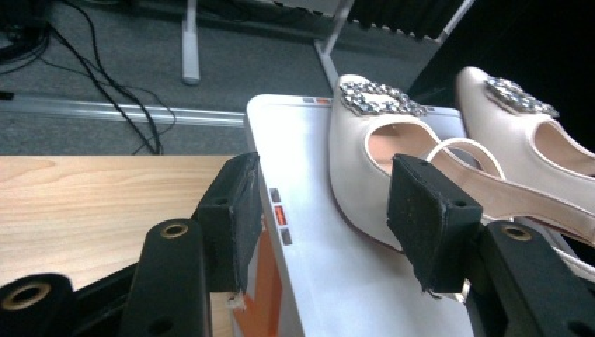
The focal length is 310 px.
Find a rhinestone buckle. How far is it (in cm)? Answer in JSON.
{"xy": [508, 94], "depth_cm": 22.1}
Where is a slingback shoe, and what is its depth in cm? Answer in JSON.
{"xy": [524, 122], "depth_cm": 21.1}
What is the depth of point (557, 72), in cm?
106.2
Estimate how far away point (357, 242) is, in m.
0.177
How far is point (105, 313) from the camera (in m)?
0.061
